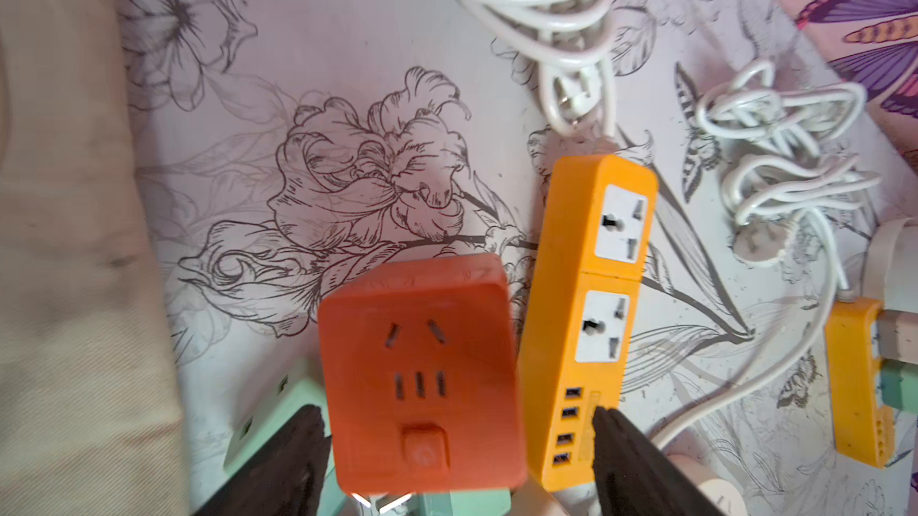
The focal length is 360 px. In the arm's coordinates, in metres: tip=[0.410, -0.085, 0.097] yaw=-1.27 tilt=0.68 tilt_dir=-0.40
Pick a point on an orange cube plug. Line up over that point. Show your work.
Orange cube plug: at (421, 371)
Spot straight below the gripper: (456, 419)
Offset right in the picture ≈ -0.008 m
Offset up in the picture ≈ 0.013 m
Picture right, in the arm's axes = (cos(yaw), sin(yaw)) = (cos(-1.27), sin(-1.27)) = (0.296, -0.955)
Picture up, in the arm's axes = (-sin(yaw), cos(yaw)) = (0.955, 0.296)
Move = offset right × picture right + offset up × picture up = -0.008 × (0.296, -0.955) + 0.013 × (0.955, 0.296) = (0.010, 0.011) m
New position = tip + move = (0.410, -0.085) + (0.010, 0.011) = (0.420, -0.074) m
Distance to move = √(0.010² + 0.011²) = 0.015 m
Lined up already (within 0.02 m)? 0.015 < 0.02, so yes
